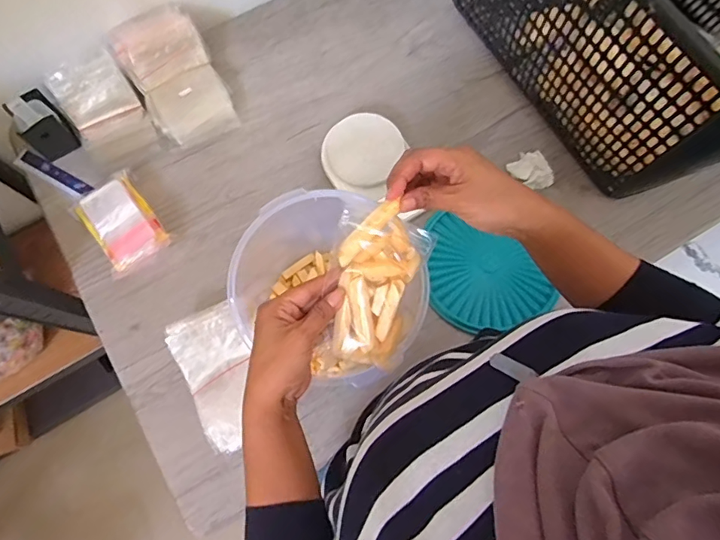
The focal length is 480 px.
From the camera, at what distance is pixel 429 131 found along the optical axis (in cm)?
76.8

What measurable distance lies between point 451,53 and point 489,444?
715mm

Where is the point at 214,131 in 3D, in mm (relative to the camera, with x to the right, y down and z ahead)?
(-223, -211, 726)

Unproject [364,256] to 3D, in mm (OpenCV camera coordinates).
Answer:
(3, -13, 448)

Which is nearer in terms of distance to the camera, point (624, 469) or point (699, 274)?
point (624, 469)

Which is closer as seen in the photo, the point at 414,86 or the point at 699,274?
the point at 414,86

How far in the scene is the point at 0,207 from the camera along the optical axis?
848 mm

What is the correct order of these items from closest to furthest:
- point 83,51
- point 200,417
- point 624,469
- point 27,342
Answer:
point 624,469, point 200,417, point 83,51, point 27,342

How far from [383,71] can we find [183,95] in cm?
32.0

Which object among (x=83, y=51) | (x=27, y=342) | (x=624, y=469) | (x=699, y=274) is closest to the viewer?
(x=624, y=469)

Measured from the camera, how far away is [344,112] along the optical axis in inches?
30.43

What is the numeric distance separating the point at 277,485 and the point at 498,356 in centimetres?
21.4

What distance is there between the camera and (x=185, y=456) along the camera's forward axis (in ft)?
2.068

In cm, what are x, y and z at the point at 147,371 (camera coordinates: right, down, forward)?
(-29.7, 14.2, 65.9)

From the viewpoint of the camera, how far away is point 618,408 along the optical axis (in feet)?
0.831

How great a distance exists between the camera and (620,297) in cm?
46.1

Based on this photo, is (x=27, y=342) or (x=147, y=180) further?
(x=27, y=342)

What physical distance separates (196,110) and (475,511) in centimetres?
66.7

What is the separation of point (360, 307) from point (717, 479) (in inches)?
11.13

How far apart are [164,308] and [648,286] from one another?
59.4cm

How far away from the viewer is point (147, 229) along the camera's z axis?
661 millimetres

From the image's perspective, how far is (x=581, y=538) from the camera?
0.207 m

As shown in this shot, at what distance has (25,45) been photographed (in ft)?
2.191
